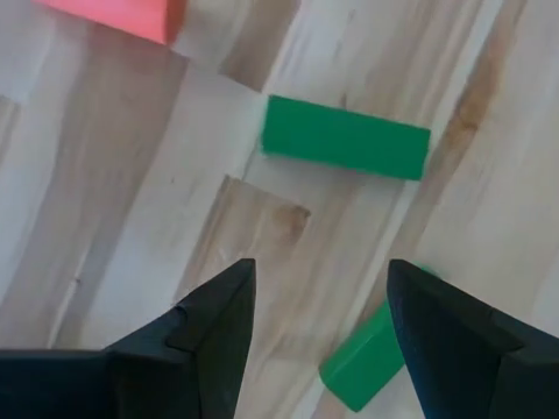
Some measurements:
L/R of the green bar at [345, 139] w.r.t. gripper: Right.
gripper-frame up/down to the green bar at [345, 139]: 29 mm up.
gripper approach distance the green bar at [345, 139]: 69 mm.
